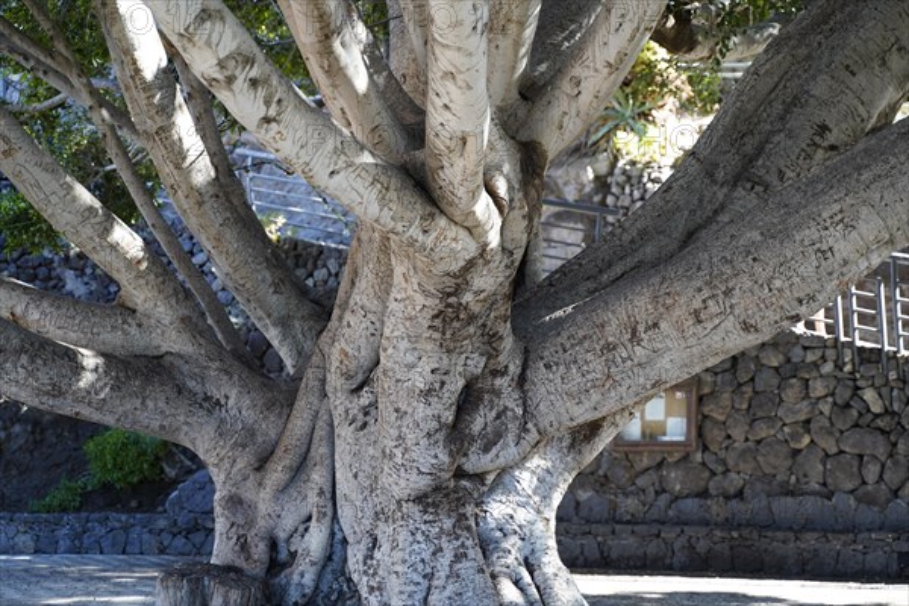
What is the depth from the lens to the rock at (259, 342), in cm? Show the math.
Edge pixels: (249, 332), (264, 354)
Physical span across the line of sight ≈ 29.8 cm
Span in pixels = √((264 − 249)² + (354 − 332)²) = 27 px
Focal length ≈ 1400 px
Depth = focal length × physical span / span in pixels = 1400 × 29.8 / 27 = 1545.2 cm
